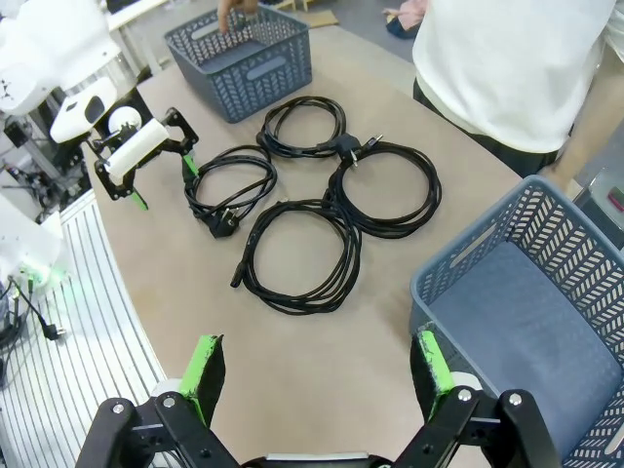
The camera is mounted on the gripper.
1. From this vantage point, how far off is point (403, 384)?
about 37.6 centimetres
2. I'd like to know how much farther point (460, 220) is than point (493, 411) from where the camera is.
about 38.5 centimetres
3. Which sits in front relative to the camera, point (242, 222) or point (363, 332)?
point (363, 332)
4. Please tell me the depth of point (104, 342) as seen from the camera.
about 60.1 centimetres
